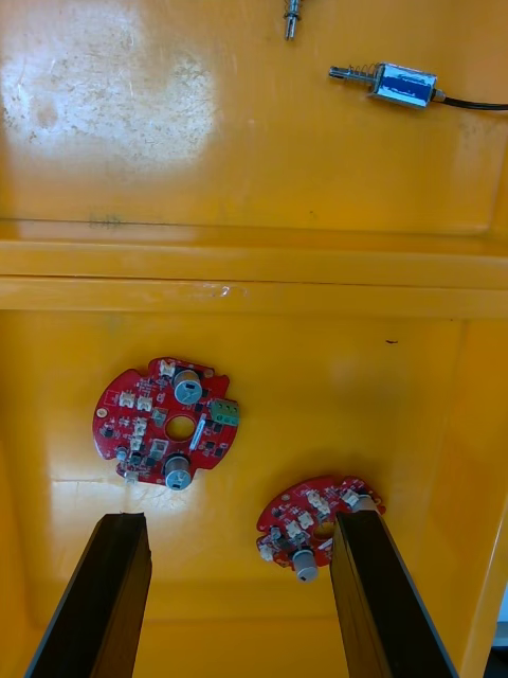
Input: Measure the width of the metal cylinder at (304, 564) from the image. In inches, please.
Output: 0.6 inches
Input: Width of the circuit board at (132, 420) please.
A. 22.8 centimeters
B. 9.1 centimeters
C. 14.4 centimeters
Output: B. 9.1 centimeters
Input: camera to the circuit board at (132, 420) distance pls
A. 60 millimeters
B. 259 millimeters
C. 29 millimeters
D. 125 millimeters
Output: B. 259 millimeters
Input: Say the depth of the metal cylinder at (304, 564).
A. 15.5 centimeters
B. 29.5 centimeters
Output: B. 29.5 centimeters
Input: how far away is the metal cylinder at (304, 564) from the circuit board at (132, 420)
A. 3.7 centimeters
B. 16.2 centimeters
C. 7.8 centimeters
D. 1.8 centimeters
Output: B. 16.2 centimeters
